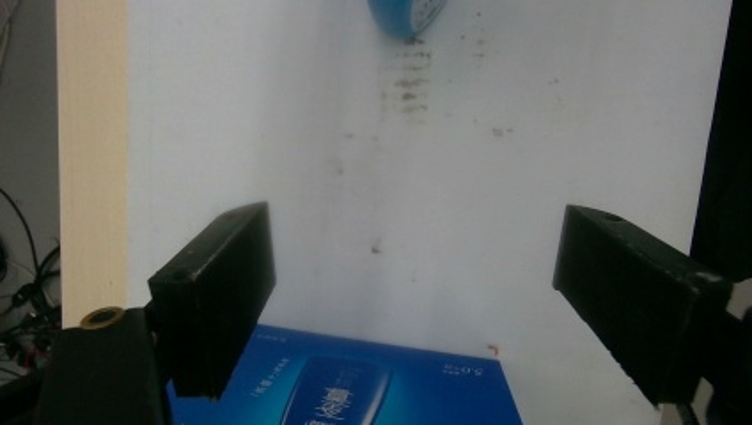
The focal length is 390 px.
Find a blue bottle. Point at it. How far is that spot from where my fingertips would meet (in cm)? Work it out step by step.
Where the fingertips would meet: pixel (411, 234), depth ~ 11.2 cm
Blue bottle: pixel (403, 16), depth ~ 30.3 cm
Forward = object depth - fingertip depth = 30.3 - 11.2 = 19.1 cm
Right of the fingertips ~ 1.2 cm
Down from the fingertips ~ -16.1 cm
Distance = sqrt(forward**2 + right**2 + down**2) = sqrt(19.1**2 + 1.2**2 + (-16.1)**2) = 25.0 cm
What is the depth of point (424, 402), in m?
0.262
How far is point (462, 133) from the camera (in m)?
0.322
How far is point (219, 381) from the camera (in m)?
0.075
